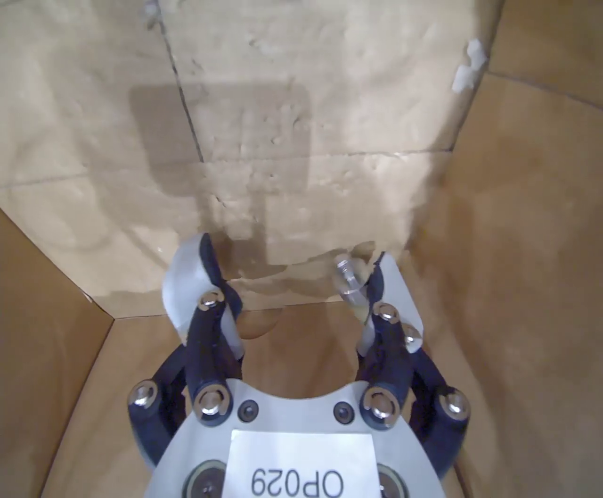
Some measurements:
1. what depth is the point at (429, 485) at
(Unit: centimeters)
About 4.9 cm from the camera.
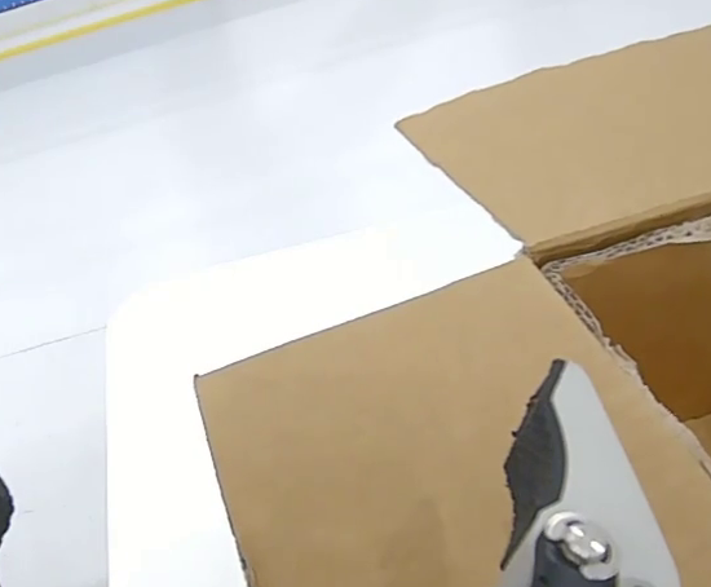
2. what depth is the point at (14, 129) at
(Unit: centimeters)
About 189.0 cm from the camera.
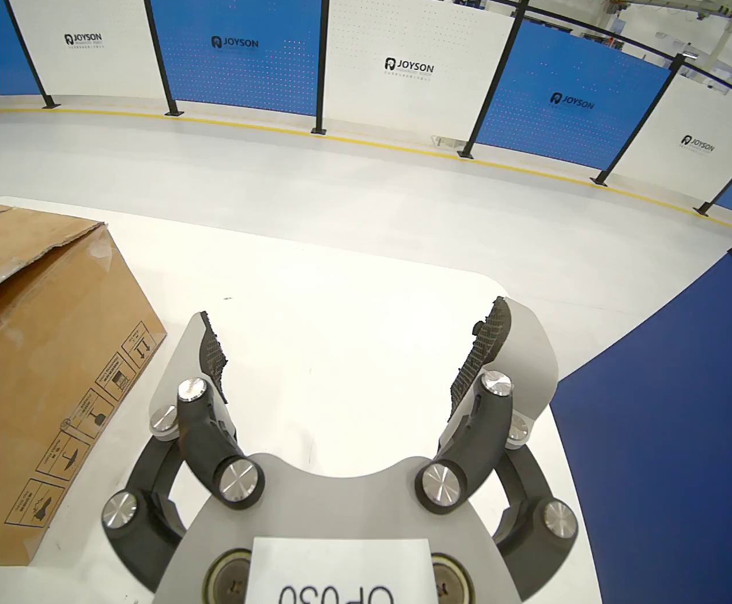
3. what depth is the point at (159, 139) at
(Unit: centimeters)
About 195.6 cm from the camera.
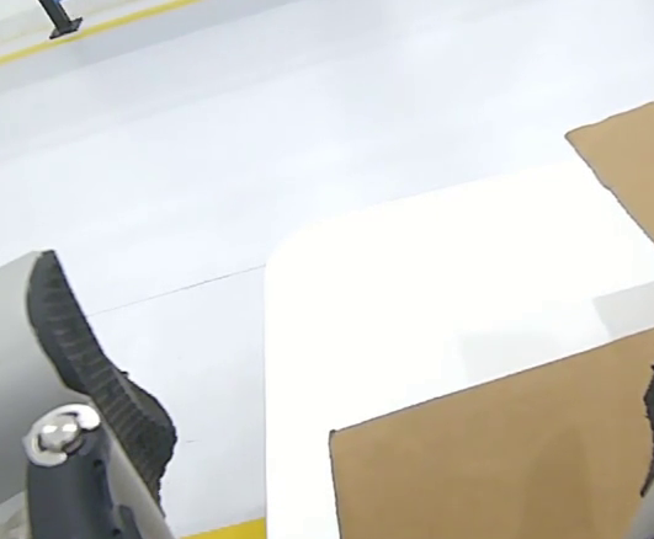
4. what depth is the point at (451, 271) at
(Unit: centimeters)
About 40.9 cm from the camera.
